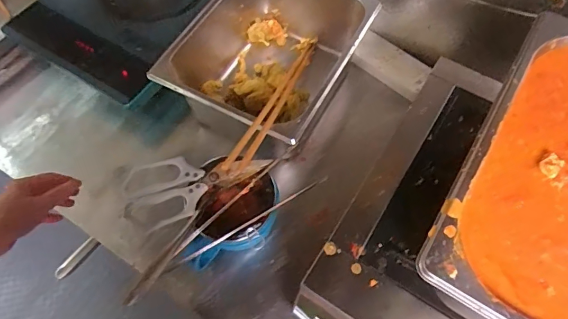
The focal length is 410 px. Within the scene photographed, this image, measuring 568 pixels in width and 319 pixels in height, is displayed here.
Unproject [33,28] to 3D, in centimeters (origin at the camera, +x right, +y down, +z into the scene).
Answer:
(-47.7, -25.1, 79.0)

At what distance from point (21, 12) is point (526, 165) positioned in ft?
2.92

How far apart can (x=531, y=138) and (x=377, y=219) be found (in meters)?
0.20

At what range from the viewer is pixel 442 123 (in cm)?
57.0

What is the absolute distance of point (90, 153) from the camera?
29.98 inches

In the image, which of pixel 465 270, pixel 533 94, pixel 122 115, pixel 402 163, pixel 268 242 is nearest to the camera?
pixel 465 270

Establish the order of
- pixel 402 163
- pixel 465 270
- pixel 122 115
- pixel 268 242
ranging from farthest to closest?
1. pixel 122 115
2. pixel 268 242
3. pixel 402 163
4. pixel 465 270

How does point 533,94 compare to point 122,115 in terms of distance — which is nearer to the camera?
point 533,94

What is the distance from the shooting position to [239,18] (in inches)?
31.44

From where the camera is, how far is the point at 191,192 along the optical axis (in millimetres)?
606

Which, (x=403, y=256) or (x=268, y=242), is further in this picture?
(x=268, y=242)

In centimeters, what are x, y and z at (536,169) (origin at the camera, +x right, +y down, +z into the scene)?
(22.3, 0.9, 35.6)

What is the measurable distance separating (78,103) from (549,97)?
2.495 feet

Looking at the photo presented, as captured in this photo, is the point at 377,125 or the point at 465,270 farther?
the point at 377,125

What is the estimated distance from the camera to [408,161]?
1.793 ft

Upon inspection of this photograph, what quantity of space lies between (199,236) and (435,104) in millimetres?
388

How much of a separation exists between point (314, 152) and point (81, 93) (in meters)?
0.46

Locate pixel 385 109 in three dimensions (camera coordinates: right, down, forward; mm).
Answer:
(197, -97, 784)

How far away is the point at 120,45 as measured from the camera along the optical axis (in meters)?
0.75

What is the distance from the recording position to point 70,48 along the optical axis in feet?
2.51

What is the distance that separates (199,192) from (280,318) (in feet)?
0.73

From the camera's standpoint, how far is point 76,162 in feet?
2.45

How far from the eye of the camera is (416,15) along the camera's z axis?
74.9 cm
